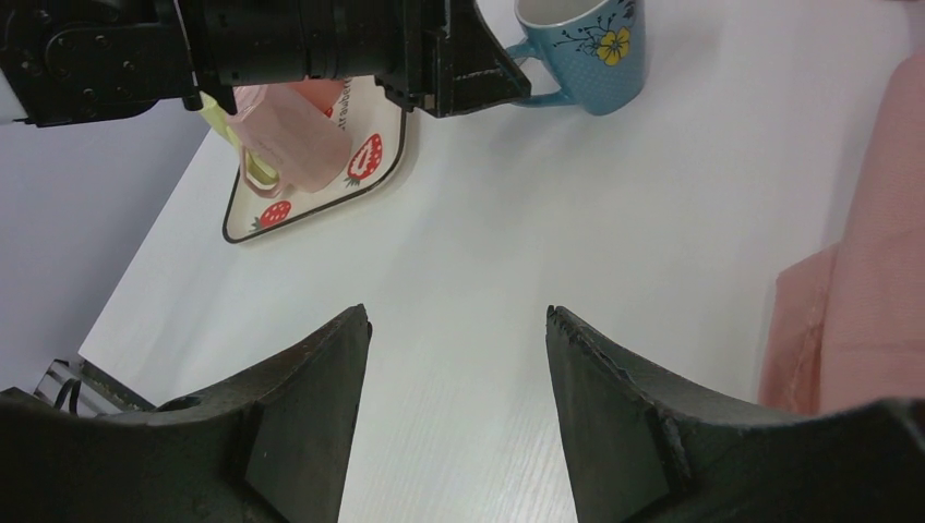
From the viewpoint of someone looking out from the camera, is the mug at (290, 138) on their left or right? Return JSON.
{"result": "left"}
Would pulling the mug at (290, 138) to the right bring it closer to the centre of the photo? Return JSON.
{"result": "yes"}
